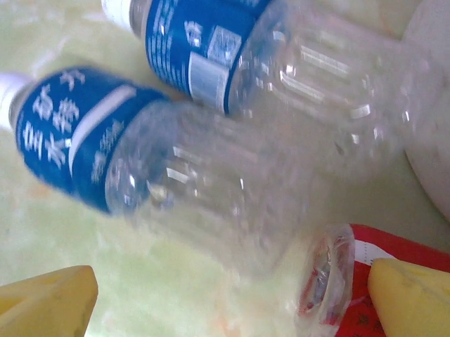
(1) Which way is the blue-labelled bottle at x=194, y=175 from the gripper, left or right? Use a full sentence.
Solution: Aligning the TCP with the blue-labelled bottle at x=194, y=175 requires a shift to the left.
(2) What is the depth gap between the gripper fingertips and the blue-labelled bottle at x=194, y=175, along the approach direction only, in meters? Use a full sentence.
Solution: To be level with the blue-labelled bottle at x=194, y=175, the gripper must still advance 0.022 m.
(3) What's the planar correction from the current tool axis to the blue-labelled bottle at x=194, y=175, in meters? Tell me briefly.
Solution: It's 0.014 m left and 0.028 m up.
